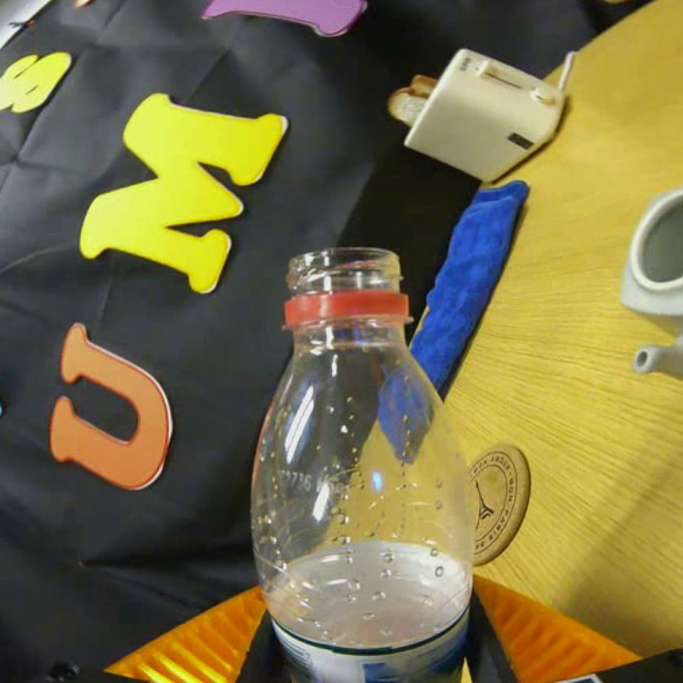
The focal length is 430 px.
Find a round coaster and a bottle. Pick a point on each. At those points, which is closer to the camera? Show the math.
Round coaster: at (508, 509), depth ≈ 26.8 cm
Bottle: at (363, 520), depth ≈ 8.8 cm
Comparison: 8.8 < 26.8
Closer: bottle
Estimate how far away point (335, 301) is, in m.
0.091
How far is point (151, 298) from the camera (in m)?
0.563
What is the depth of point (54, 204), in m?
0.495
